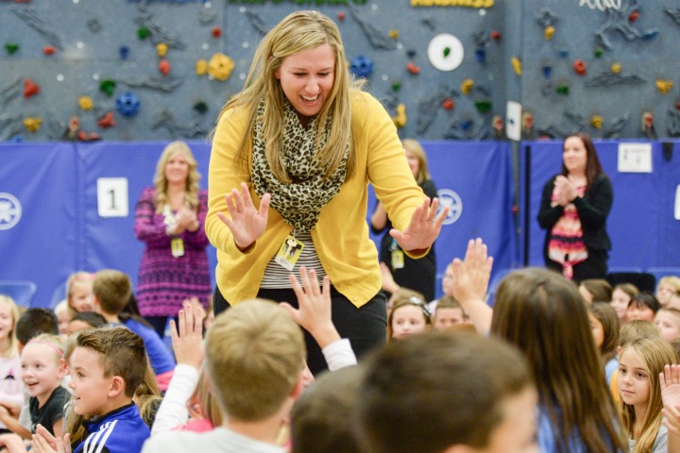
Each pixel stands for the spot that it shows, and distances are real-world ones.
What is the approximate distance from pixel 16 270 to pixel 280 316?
9791mm

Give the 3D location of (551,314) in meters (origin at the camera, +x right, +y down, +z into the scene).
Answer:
(0.48, 0.20, 3.71)

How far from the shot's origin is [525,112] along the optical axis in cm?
1409

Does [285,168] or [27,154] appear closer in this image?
[285,168]

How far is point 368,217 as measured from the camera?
13203mm

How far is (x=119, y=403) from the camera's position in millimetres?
5310

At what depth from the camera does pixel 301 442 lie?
3120 mm

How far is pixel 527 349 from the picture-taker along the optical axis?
12.2ft

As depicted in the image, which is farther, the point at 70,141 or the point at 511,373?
the point at 70,141

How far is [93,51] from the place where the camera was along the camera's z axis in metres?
14.1

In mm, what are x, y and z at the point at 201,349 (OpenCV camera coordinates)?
(-375, 334, 4451)

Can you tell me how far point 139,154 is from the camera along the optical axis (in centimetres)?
1314

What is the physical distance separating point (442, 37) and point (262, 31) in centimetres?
169

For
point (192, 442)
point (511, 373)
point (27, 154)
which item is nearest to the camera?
point (511, 373)

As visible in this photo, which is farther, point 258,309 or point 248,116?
point 248,116

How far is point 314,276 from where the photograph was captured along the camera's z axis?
14.1 ft

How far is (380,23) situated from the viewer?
1454cm

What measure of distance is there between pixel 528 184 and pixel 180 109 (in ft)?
10.2

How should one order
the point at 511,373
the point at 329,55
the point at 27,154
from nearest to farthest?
the point at 511,373, the point at 329,55, the point at 27,154

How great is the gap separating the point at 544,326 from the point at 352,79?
165 cm

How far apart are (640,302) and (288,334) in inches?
244

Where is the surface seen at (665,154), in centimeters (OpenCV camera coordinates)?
(271, -60, 1368)

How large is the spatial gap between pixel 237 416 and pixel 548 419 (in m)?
0.78
